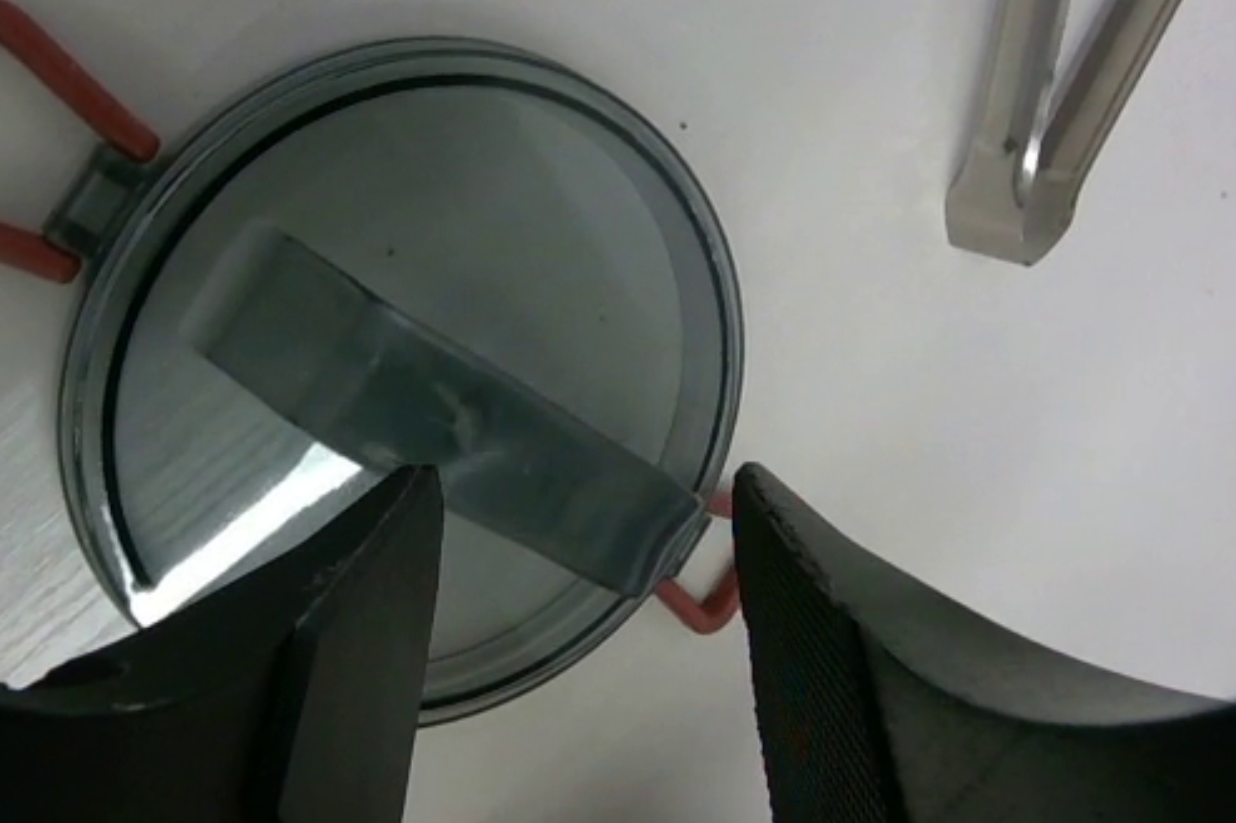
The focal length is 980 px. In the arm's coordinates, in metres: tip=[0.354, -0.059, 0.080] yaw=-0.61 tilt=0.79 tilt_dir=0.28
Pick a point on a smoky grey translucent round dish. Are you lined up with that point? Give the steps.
Smoky grey translucent round dish: at (472, 179)
Spot straight below the gripper: (519, 450)
Offset right in the picture ≈ 0.014 m (as if seen from straight overhead; perspective puts the point's pixel left of the landing spot)
Offset up in the picture ≈ 0.039 m
Picture right, in the arm's axes = (cos(yaw), sin(yaw)) = (cos(-0.61), sin(-0.61)) = (0.820, -0.573)
Picture up, in the arm's axes = (-sin(yaw), cos(yaw)) = (0.573, 0.820)
Move = offset right · picture right + offset up · picture up = 0.014 · (0.820, -0.573) + 0.039 · (0.573, 0.820) = (0.034, 0.024) m
Goal = tip + move = (0.354, -0.059) + (0.034, 0.024) = (0.388, -0.035) m
Distance to move = √(0.034² + 0.024²) = 0.042 m
Lined up (within 0.02 m)? 0.042 ≥ 0.02, so no
